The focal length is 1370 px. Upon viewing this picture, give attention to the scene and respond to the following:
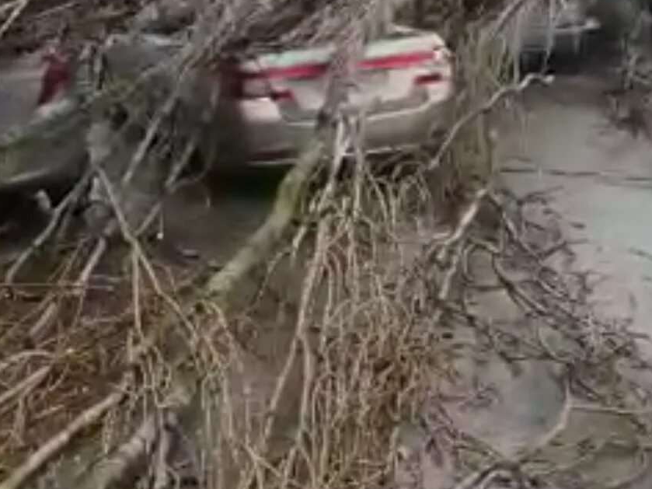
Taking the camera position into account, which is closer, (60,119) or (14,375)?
(14,375)

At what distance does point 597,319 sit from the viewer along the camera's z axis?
3920 mm

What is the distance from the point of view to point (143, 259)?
322cm

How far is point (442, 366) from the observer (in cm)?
353

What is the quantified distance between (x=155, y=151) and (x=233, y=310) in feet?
2.85

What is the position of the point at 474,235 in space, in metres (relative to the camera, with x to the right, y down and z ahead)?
(0.43, -0.03, 4.13)

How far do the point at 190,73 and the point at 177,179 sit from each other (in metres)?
0.32

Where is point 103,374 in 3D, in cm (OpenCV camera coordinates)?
(-49, 29, 299)

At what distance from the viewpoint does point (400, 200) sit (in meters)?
3.87

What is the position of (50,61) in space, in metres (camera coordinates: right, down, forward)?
(-0.77, -0.51, 3.78)

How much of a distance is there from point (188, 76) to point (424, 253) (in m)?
0.91

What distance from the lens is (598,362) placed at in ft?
12.1

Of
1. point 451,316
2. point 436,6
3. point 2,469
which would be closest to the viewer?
point 2,469

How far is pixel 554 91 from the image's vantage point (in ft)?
16.8

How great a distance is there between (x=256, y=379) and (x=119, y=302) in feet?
1.29

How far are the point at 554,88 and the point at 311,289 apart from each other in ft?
6.97

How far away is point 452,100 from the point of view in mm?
4531

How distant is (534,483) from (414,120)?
4.72ft

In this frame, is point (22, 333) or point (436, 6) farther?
point (436, 6)

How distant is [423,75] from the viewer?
14.5ft

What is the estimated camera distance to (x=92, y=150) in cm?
376

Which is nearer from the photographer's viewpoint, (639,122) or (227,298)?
(227,298)

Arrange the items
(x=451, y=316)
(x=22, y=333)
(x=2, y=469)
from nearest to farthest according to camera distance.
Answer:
(x=2, y=469) < (x=22, y=333) < (x=451, y=316)
